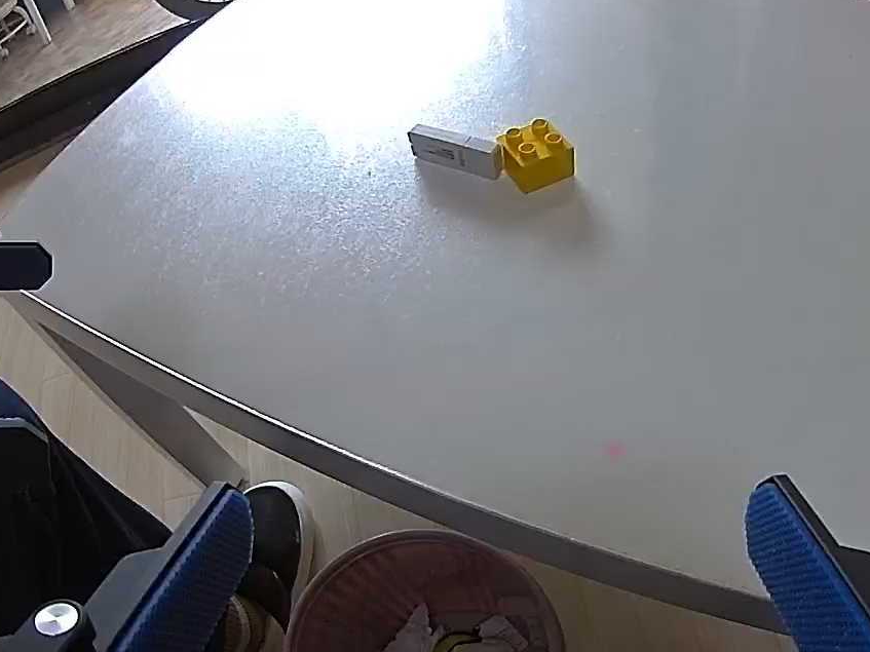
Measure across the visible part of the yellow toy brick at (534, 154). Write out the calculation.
Real size ≈ 3.8 cm
Edges: (502, 166), (568, 142)
Size in pixels = √((568 − 502)² + (166 − 142)²) = 70 px
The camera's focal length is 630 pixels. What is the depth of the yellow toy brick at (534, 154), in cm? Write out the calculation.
Depth = focal length × real size ÷ size in pixels = 630 × 3.8 ÷ 70 = 34.2 cm
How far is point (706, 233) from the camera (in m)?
0.305
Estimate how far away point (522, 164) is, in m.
0.321
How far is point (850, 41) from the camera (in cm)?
41.5
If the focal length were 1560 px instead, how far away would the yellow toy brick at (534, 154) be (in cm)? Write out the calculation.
Depth = focal length × real size ÷ size in pixels = 1560 × 3.8 ÷ 70 = 84.7 cm
